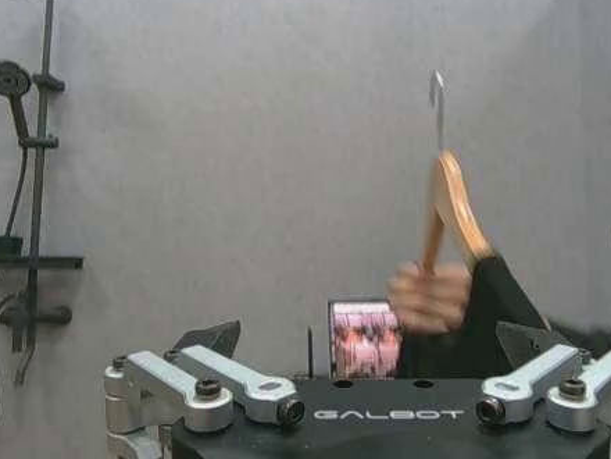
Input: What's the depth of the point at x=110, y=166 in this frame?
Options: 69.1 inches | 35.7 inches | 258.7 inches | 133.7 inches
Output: 69.1 inches
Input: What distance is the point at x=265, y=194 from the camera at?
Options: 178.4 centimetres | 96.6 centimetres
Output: 178.4 centimetres
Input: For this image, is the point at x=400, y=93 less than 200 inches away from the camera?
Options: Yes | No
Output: Yes
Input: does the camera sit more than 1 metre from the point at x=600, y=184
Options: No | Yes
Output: Yes
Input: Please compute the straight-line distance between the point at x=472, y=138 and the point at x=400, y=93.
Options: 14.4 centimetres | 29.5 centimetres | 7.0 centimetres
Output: 29.5 centimetres
